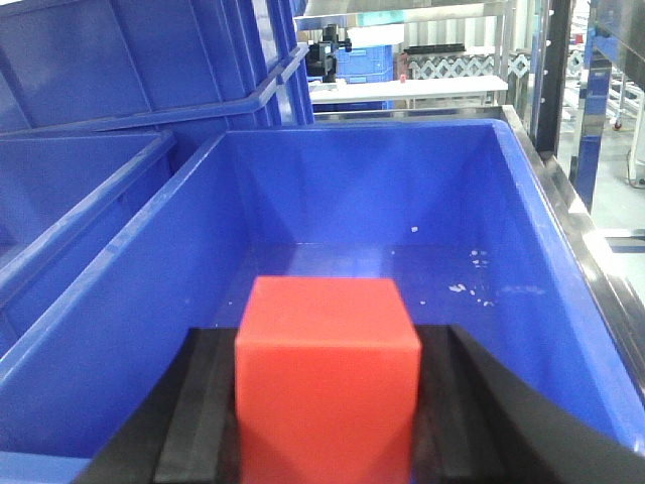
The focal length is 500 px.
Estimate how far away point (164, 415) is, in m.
0.076
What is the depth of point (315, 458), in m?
0.072
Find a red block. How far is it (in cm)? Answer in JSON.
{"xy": [328, 378], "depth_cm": 8.2}
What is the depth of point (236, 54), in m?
0.612
